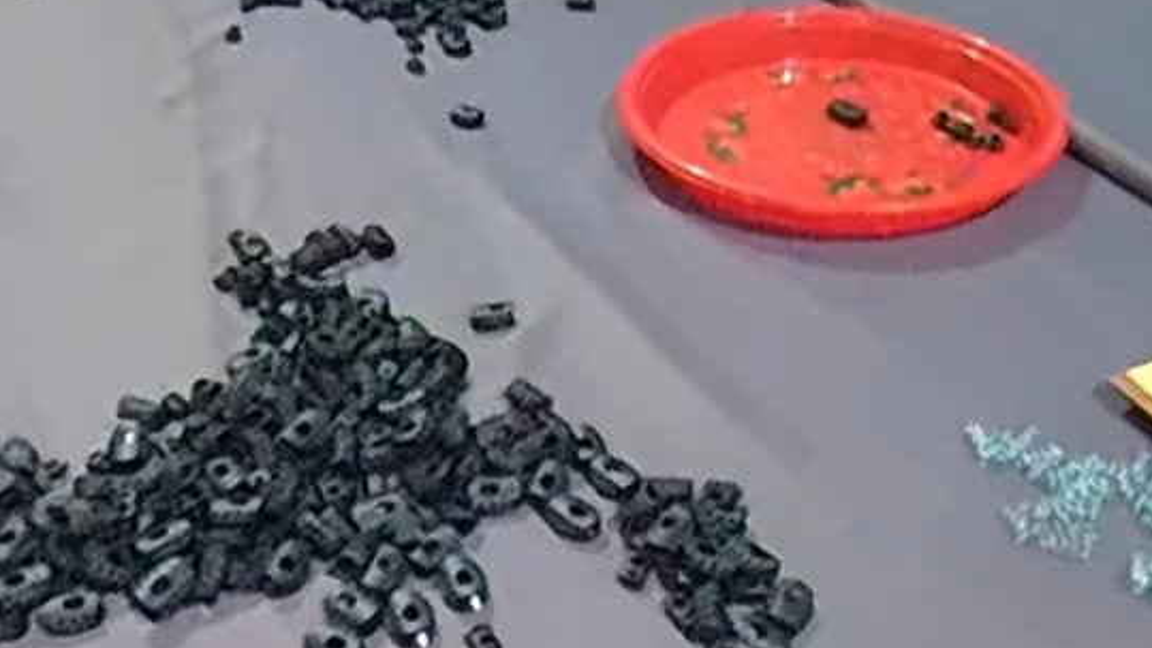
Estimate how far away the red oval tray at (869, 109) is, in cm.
74.2
